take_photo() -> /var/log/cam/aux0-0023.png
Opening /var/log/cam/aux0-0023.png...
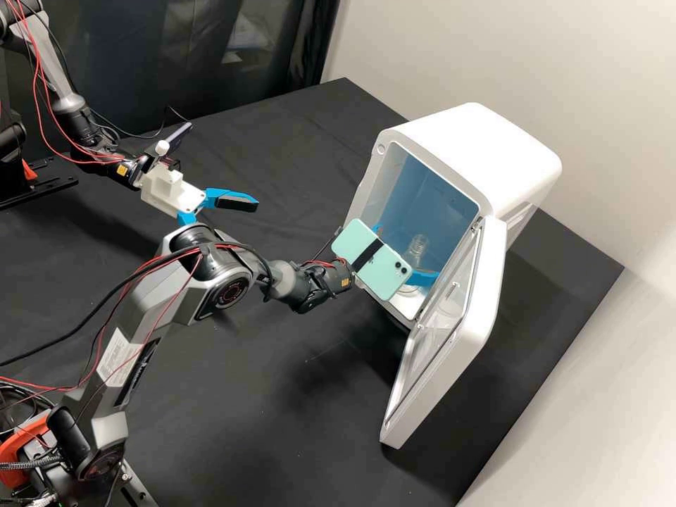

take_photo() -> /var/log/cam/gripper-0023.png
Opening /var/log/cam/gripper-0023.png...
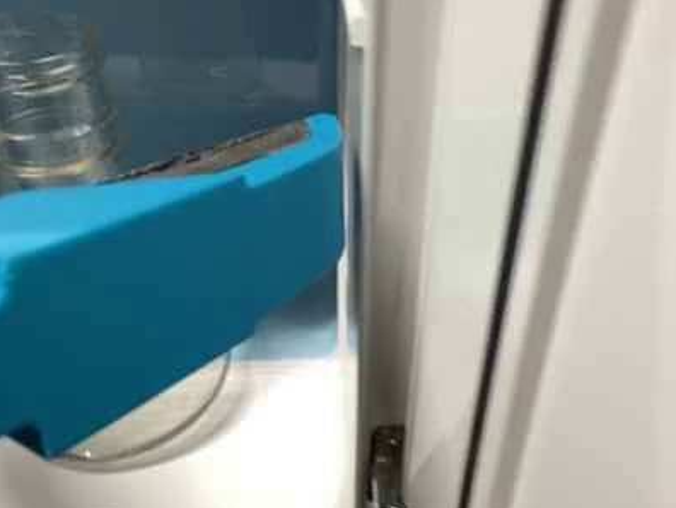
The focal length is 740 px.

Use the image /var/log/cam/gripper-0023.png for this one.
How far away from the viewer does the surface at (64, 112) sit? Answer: Approximately 0.202 meters
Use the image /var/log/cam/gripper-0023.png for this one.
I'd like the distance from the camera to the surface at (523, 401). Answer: Approximately 0.144 meters
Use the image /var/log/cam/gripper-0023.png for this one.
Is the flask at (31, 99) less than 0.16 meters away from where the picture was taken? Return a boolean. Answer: False
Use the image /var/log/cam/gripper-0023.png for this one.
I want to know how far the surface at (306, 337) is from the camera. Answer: Approximately 0.302 meters
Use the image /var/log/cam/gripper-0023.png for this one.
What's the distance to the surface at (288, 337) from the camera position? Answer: Approximately 0.303 meters
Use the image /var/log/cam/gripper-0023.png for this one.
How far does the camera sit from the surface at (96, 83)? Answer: Approximately 0.205 meters
